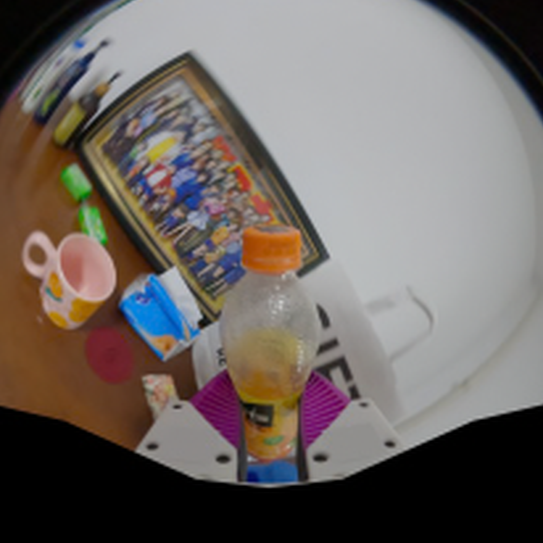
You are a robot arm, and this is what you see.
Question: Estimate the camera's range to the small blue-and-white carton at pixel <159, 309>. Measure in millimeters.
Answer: 366 millimeters

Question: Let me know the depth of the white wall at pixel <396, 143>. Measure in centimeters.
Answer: 47.5 centimeters

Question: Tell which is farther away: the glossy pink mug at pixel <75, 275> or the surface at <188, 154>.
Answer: The surface at <188, 154>

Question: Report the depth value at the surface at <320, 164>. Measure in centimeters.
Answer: 49.8 centimeters

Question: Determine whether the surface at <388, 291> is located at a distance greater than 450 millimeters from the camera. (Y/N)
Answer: Y

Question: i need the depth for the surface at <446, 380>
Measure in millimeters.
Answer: 873 millimeters

